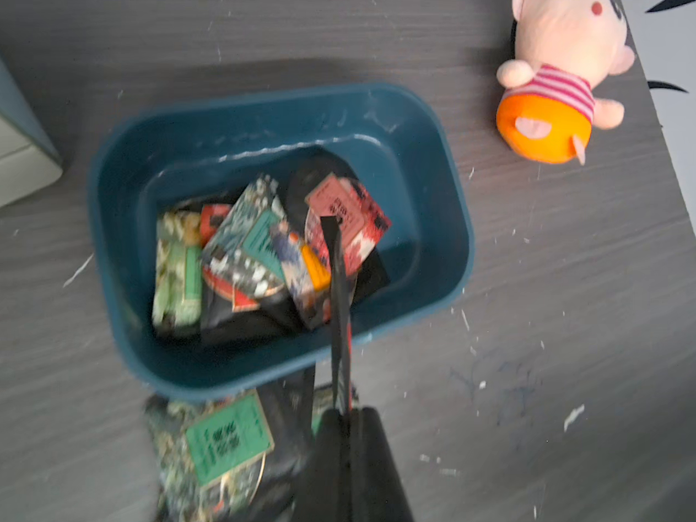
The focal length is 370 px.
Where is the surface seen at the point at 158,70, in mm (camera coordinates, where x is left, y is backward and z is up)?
(148, -274, 140)

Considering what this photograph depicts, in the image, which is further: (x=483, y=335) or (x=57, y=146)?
(x=483, y=335)

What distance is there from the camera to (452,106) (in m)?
0.373

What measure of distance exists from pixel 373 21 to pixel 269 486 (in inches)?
14.94

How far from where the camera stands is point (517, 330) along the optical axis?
0.371m

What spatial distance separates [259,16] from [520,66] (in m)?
0.246

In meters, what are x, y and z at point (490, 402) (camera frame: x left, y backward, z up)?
(-0.129, -0.352, -0.118)

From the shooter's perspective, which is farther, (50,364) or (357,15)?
(357,15)

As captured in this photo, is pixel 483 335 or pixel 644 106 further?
pixel 644 106

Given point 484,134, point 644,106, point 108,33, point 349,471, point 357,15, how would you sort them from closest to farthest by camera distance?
point 349,471
point 108,33
point 357,15
point 484,134
point 644,106

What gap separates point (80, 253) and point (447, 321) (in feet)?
0.963

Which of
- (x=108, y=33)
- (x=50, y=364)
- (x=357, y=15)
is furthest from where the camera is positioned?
(x=357, y=15)

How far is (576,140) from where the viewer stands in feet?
1.101

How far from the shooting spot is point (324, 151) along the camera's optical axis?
1.025ft

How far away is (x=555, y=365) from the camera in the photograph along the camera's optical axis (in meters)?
0.383

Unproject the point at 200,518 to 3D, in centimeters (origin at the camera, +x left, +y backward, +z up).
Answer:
(9.0, -23.8, -14.6)

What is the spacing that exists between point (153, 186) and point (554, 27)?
0.375 metres

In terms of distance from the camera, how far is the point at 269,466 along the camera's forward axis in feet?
0.831

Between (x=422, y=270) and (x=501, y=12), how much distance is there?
31.5cm

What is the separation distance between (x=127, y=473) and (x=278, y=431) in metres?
0.098

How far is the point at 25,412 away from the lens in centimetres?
23.2

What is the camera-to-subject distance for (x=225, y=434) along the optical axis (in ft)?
0.826

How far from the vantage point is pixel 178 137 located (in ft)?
0.789
